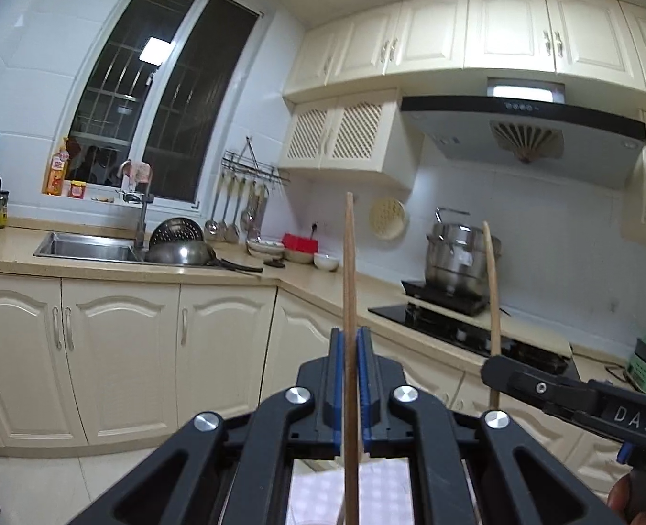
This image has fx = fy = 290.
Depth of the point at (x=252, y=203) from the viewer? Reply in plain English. The depth is 167.9 cm.
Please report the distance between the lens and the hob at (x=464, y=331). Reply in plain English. 81.5 cm from the camera.
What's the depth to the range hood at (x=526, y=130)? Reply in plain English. 78.7 cm from the camera.
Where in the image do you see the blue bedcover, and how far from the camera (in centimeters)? There isn't a blue bedcover in this view.
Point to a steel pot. (x=459, y=254)
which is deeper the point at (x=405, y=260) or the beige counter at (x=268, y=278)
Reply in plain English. The point at (x=405, y=260), by depth.
